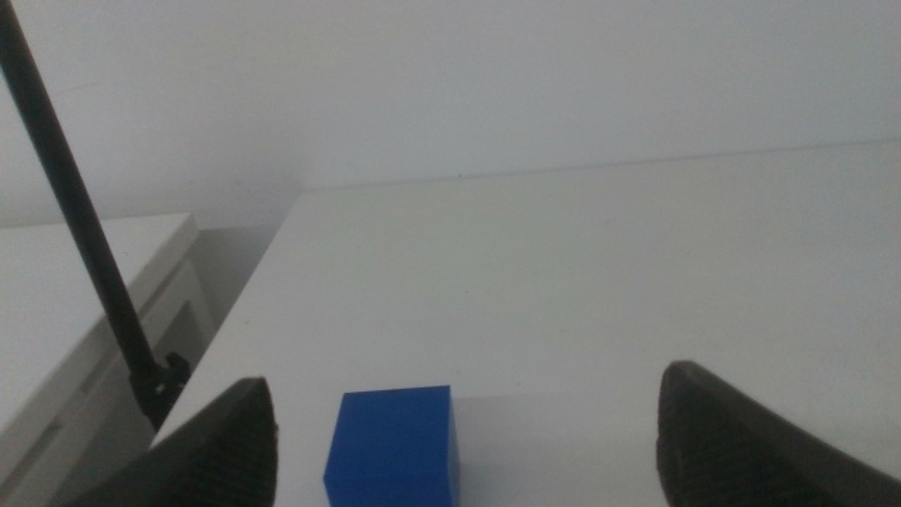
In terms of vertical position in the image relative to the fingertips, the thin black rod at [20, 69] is further up.
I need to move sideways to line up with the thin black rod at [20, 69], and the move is 10.1 inches to the left.
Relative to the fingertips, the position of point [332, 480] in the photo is lower.
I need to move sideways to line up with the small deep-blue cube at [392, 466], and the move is 1.1 inches to the left.
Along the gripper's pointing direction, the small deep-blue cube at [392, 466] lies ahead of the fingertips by 4.4 inches.
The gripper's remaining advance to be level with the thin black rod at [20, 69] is 11.5 inches.
